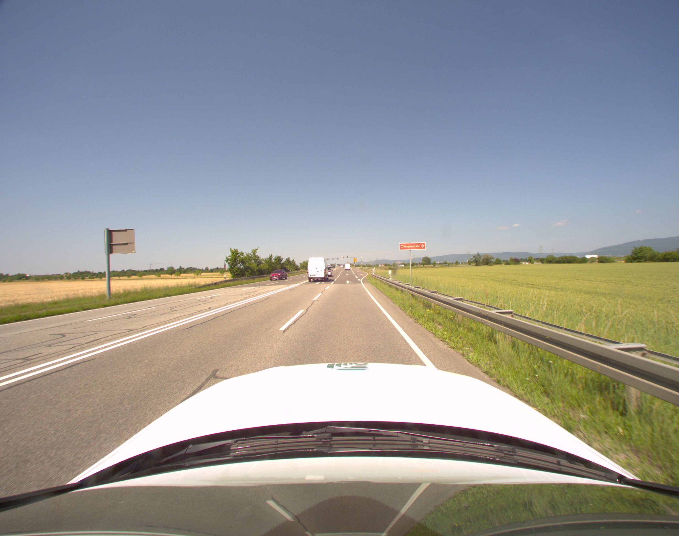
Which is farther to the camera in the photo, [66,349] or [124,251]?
[124,251]

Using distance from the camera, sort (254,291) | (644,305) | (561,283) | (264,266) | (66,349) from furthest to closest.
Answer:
(264,266), (561,283), (254,291), (644,305), (66,349)

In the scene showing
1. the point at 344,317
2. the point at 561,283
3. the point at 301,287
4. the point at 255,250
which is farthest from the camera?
the point at 255,250

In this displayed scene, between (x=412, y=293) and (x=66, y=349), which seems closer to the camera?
(x=66, y=349)

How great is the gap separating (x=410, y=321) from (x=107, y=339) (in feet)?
24.2

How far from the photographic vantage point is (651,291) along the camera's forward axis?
17.2 m

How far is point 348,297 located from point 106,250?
61.3ft

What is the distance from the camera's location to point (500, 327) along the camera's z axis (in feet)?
13.5

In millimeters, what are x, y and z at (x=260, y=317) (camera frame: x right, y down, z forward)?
(-2684, 1605, 8134)

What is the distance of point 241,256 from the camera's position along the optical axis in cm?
4227

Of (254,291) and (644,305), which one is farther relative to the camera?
(254,291)

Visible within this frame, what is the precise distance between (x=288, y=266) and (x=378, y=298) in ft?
212

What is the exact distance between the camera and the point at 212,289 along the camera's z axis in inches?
925

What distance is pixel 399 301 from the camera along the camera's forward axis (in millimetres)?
10670

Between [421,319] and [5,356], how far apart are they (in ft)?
29.1

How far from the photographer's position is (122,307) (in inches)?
492

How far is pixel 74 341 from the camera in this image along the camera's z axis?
5.72 meters

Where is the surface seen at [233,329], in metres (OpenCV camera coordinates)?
(-2.83, 1.59, 6.47)

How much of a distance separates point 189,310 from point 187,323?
297 cm

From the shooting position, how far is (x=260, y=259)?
51.7 meters

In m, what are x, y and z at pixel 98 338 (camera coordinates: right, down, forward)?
(-5.69, 1.65, 5.88)

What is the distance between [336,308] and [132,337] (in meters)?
5.98

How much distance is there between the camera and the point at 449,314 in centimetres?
710
